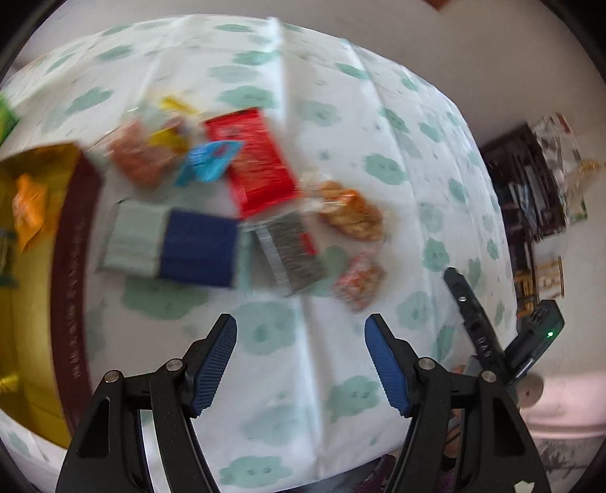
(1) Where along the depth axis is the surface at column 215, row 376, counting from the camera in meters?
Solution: 0.081
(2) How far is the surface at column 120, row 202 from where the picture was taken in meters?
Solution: 0.137
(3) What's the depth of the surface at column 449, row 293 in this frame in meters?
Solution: 0.273
